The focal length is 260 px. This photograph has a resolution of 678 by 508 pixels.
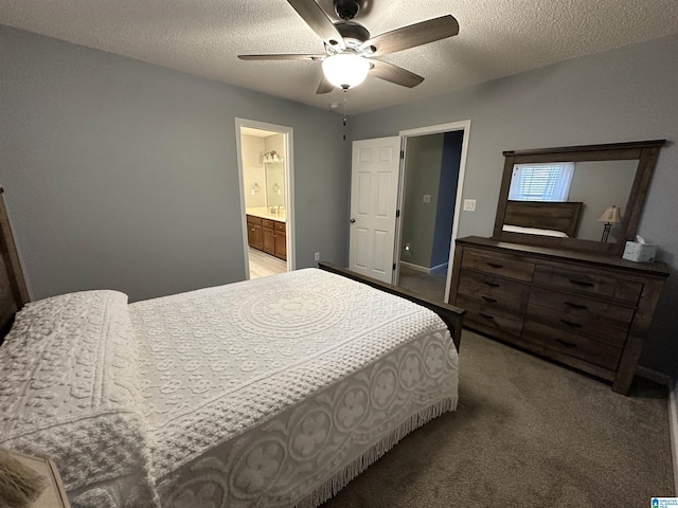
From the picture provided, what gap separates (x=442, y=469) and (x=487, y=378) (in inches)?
35.2

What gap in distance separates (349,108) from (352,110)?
0.10 metres

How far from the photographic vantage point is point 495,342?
2400 millimetres

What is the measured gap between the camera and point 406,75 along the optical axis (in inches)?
67.3

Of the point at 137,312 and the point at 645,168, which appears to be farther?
the point at 645,168

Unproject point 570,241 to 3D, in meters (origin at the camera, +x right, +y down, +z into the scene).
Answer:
(1.98, -0.10, 2.22)

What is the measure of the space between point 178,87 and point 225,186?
0.96 metres

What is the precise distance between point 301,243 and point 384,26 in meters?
2.52

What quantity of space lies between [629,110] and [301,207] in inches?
123

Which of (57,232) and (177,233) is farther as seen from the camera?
(177,233)

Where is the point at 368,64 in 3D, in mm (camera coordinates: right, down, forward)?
(167, -1088, 1491)

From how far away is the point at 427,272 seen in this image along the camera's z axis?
4457 mm

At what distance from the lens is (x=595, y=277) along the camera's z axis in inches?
71.1

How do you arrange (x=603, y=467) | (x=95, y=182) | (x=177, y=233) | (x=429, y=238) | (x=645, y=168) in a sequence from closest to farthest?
1. (x=603, y=467)
2. (x=645, y=168)
3. (x=95, y=182)
4. (x=177, y=233)
5. (x=429, y=238)

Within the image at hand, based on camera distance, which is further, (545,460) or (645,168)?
(645,168)

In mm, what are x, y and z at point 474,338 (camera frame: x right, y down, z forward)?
(1281, 798, 2471)

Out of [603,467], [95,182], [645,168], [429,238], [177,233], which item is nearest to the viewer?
[603,467]

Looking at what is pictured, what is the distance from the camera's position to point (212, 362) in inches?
41.4

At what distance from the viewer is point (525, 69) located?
2.24 metres

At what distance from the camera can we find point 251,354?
111cm

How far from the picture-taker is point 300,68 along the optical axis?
7.44 feet

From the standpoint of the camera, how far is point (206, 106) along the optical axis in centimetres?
260

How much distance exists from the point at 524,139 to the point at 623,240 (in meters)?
1.13
